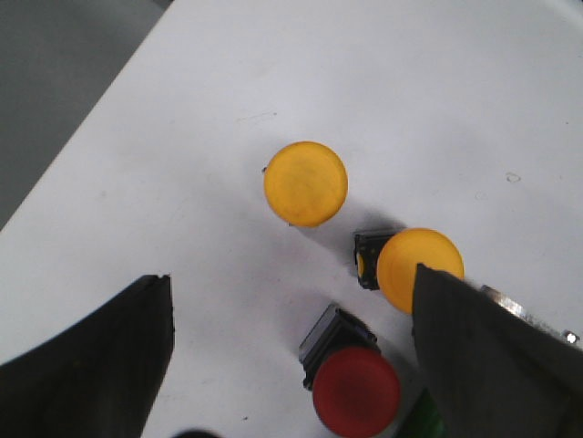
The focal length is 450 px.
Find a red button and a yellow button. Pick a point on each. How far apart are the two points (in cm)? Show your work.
Red button: at (357, 390), depth ≈ 19.6 cm
Yellow button: at (306, 178), depth ≈ 20.1 cm
Difference across the image ≈ 9.5 cm
Depth difference = 20.1 − 19.6 = 0.5 cm
Total distance = √(difference across the image² + depth difference²) = √(9.5² + 0.5²) = 9.5 cm
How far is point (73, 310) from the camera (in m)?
0.266
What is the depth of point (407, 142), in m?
0.276
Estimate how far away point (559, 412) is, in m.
0.063
